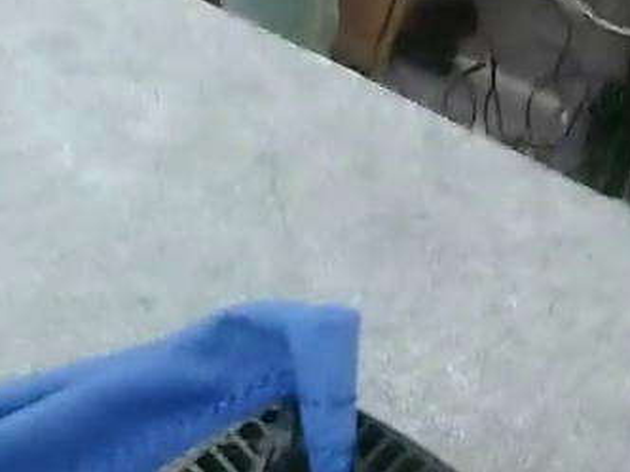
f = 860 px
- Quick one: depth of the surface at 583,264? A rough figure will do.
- 40 centimetres
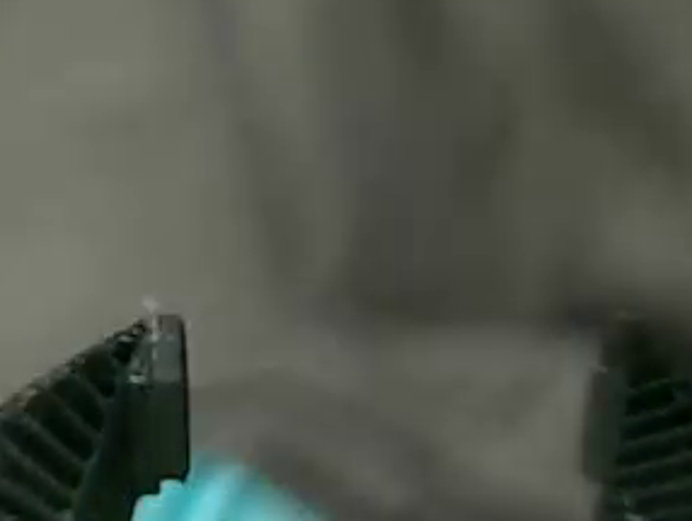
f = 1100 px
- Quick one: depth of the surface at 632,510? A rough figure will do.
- 10 centimetres
